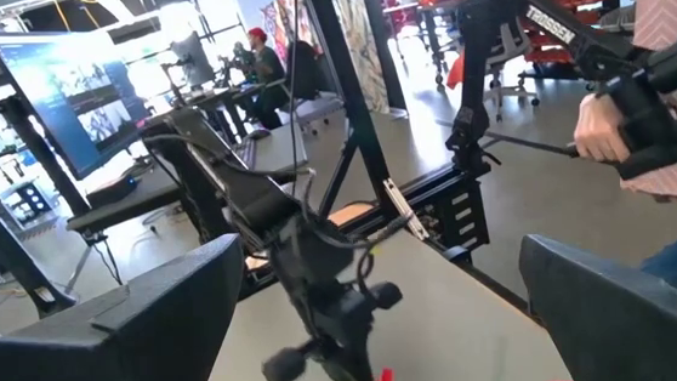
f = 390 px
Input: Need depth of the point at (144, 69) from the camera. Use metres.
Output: It's 4.08 m away.
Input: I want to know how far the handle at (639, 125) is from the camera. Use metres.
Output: About 0.43 m.
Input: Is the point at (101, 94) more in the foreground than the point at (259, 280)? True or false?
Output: false
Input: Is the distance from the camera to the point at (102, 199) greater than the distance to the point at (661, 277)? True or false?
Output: true
